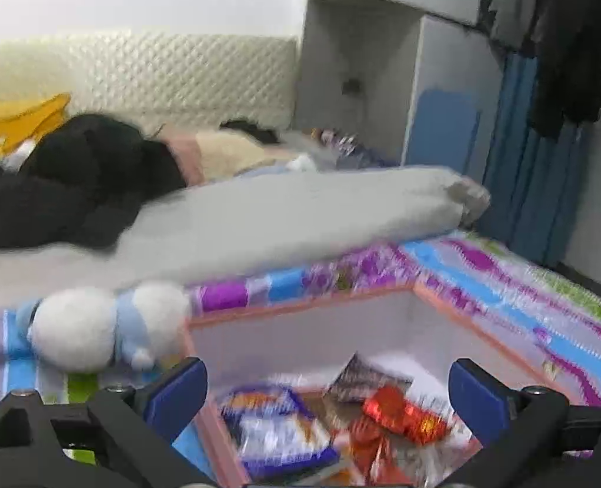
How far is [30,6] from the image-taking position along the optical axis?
145.9 cm

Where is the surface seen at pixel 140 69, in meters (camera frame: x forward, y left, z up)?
(1.762, 0.716, 0.778)

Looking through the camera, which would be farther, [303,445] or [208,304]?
[208,304]

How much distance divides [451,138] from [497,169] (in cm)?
79.5

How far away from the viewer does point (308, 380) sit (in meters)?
0.577

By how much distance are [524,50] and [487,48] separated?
0.719 metres

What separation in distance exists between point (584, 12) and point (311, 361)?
1.440 meters

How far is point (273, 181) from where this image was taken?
1136 mm

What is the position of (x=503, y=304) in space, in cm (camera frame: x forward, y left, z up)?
(80.2, -40.0, -11.7)

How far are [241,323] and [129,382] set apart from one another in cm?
18.1

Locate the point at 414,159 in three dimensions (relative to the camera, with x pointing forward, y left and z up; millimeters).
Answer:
(2061, -549, 416)

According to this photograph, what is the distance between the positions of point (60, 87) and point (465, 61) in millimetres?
1974

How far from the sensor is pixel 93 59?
164.8cm

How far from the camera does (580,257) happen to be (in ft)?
7.124

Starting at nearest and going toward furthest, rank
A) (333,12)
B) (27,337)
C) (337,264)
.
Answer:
(27,337)
(337,264)
(333,12)

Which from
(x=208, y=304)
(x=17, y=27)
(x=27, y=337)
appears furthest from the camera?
(x=17, y=27)

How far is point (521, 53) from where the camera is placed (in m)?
1.494

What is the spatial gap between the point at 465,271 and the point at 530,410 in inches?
35.35

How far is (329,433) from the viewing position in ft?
1.517

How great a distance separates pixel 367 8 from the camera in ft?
6.628

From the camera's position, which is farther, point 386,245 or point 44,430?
point 386,245

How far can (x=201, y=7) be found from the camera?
1.846 metres
